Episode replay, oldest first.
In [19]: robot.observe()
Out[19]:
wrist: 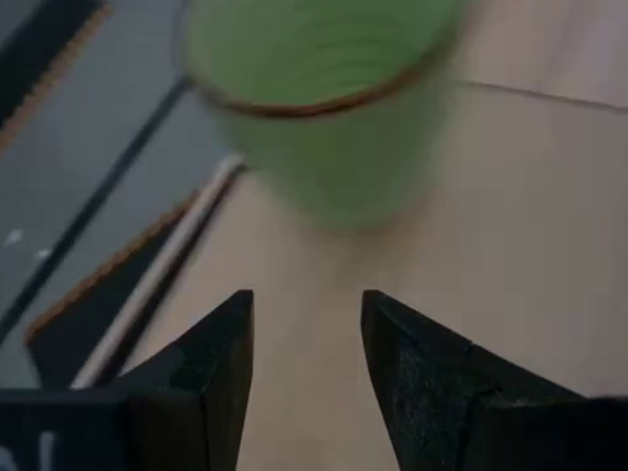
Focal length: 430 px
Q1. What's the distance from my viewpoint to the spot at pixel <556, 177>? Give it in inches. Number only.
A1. 7.8

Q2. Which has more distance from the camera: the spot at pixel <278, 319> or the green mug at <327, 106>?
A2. spot at pixel <278, 319>

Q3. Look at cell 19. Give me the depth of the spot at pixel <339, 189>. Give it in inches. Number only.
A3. 5.9

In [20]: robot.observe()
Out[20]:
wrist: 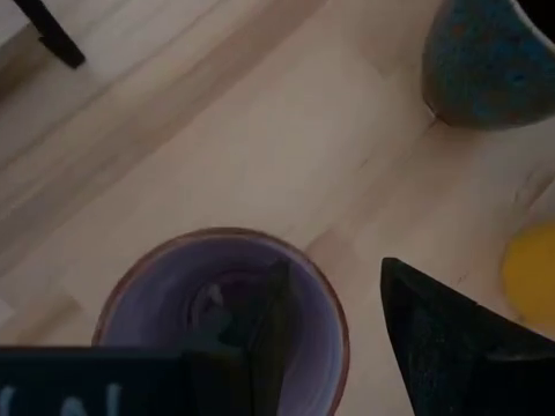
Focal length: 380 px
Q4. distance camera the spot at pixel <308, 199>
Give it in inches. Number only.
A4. 9.6

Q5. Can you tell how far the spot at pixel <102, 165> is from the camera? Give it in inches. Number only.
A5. 9.3

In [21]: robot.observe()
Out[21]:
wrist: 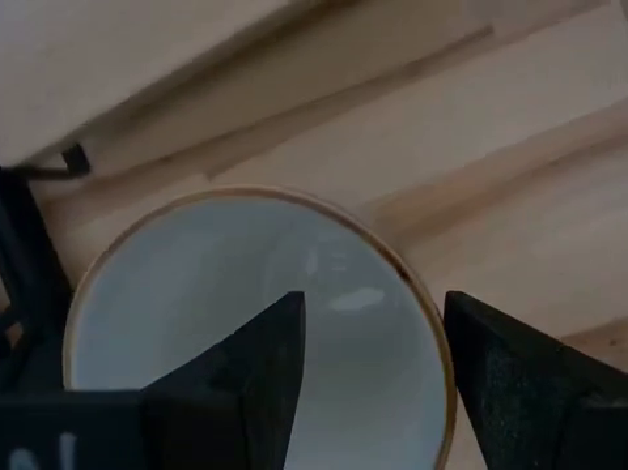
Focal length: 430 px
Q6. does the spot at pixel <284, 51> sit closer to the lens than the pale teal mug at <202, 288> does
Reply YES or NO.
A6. NO

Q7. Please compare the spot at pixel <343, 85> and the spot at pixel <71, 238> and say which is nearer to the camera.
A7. spot at pixel <343, 85>

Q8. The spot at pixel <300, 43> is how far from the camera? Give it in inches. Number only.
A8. 8.0

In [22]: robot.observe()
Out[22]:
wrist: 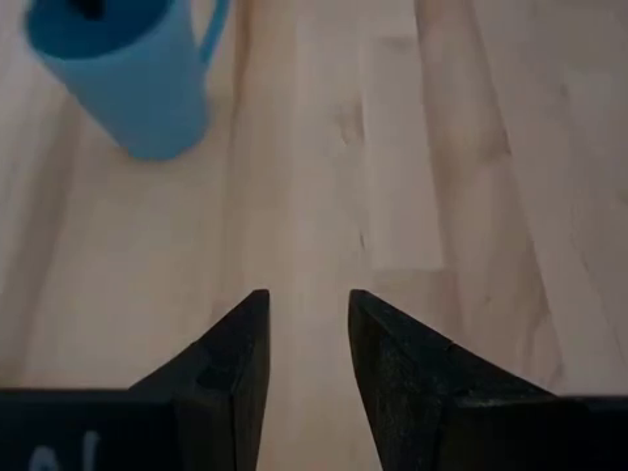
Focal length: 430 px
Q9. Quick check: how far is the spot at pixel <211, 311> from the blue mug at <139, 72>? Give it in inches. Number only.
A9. 5.4

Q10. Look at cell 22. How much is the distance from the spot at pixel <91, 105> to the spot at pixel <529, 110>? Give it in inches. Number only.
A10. 11.1

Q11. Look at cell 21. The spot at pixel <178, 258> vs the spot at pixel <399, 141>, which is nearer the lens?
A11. spot at pixel <178, 258>

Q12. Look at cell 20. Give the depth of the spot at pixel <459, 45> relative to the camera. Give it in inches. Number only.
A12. 7.3

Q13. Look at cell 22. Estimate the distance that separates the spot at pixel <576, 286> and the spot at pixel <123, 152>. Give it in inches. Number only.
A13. 11.9

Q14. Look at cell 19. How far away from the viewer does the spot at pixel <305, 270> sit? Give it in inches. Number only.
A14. 7.8

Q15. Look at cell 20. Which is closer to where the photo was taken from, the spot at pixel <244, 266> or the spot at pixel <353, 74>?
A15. spot at pixel <244, 266>

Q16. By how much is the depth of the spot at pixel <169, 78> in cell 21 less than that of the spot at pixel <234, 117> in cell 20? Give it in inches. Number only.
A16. 2.7

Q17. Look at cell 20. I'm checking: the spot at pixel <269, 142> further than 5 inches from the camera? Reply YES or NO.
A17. YES

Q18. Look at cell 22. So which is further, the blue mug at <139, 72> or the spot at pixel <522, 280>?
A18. spot at pixel <522, 280>

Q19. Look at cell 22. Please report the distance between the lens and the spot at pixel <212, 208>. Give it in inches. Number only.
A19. 10.8

